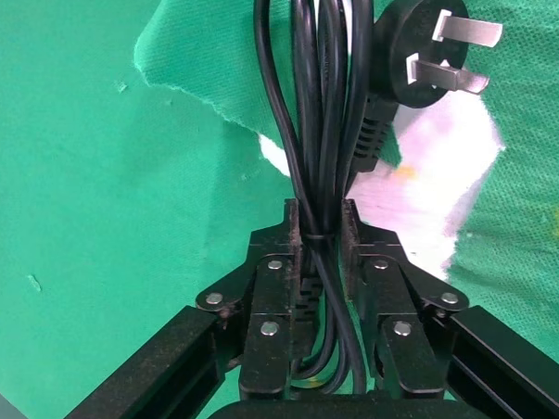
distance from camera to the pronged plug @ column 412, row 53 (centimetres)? Depth: 12.3cm.
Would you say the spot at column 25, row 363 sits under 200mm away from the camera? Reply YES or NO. NO.
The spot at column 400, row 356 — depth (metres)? Estimated at 0.086m.
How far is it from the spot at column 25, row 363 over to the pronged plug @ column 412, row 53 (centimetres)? It comes to 41.7cm.
